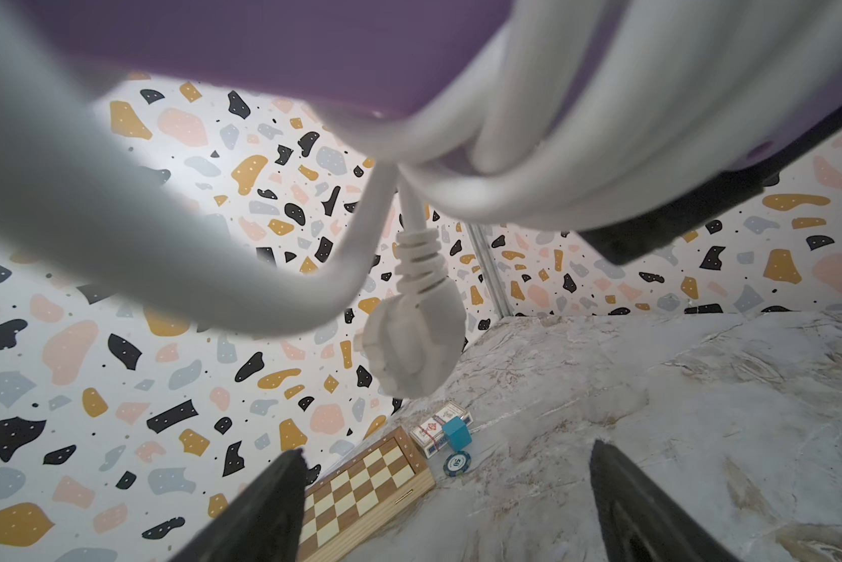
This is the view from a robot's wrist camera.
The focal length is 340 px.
Getting the TCP in line with the chessboard at (383, 479) takes 87 mm left and 342 mm down.
The approach depth from the fingertips to the chessboard at (383, 479) is about 222 mm.
